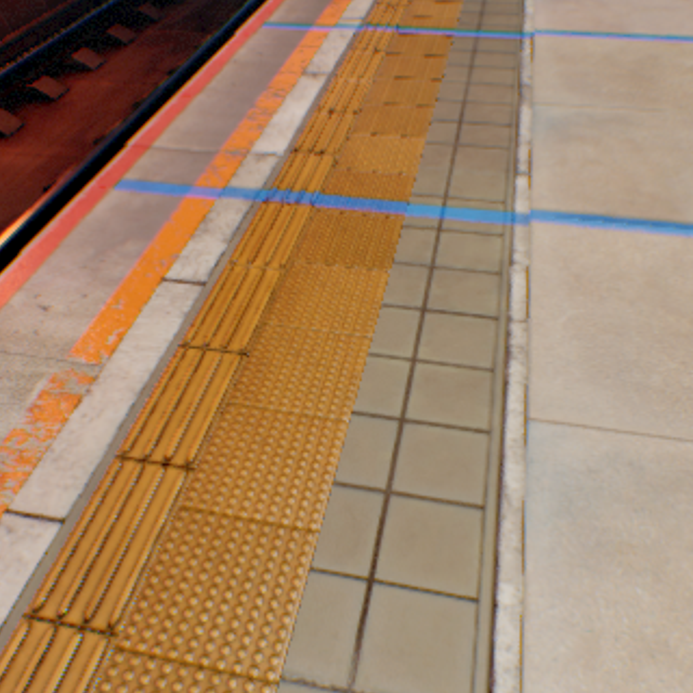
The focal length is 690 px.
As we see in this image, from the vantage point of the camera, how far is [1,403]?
2.75 m

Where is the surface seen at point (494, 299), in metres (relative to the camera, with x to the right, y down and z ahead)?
(0.68, -0.21, 3.22)

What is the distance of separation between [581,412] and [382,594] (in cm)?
107

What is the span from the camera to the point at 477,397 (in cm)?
275

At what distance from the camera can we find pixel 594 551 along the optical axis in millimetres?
2197

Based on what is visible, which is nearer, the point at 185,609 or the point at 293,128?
the point at 185,609

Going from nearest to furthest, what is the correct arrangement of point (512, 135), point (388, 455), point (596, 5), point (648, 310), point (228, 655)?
point (228, 655), point (388, 455), point (648, 310), point (512, 135), point (596, 5)

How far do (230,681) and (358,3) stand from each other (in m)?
6.50

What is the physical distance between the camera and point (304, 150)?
4.38m

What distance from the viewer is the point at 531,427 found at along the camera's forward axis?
2.59 metres

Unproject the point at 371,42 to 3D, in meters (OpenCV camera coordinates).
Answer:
(0.20, -2.58, 5.90)

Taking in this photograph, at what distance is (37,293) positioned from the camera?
330cm

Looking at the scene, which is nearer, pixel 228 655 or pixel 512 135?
pixel 228 655

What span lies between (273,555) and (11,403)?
1.31 m

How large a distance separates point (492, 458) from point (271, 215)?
1.94m

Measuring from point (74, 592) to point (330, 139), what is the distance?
10.6ft

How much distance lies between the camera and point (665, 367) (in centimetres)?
283

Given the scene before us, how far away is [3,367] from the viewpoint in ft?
9.56

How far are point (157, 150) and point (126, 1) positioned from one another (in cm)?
745

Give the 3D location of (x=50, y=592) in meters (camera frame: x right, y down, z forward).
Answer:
(-0.91, 0.76, 2.10)

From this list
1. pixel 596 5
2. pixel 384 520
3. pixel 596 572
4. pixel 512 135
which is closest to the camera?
pixel 596 572

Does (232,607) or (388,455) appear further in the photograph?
(388,455)

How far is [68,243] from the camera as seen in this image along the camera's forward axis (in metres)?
3.63
